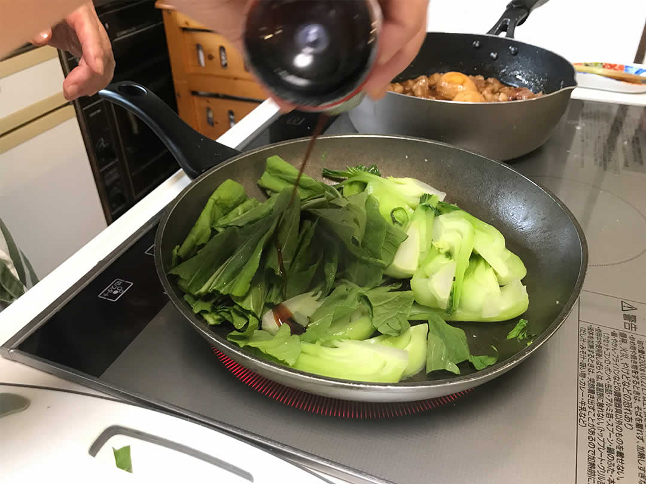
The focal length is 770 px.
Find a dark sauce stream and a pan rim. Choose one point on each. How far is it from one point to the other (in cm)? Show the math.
Dark sauce stream: pixel (295, 190), depth ≈ 49.7 cm
Pan rim: pixel (371, 385), depth ≈ 40.6 cm
Offset across the image ≈ 11.8 cm
Depth offset = 49.7 - 40.6 = 9.1 cm
Distance = √(offset across the image² + depth offset²) = √(11.8² + 9.1²) = 14.9 cm
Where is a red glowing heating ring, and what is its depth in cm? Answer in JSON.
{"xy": [329, 403], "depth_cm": 46.0}
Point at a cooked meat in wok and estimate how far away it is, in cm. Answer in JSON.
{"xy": [462, 88], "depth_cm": 69.5}
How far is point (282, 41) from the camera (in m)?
0.402
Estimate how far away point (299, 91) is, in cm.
40.9
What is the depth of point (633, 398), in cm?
46.4
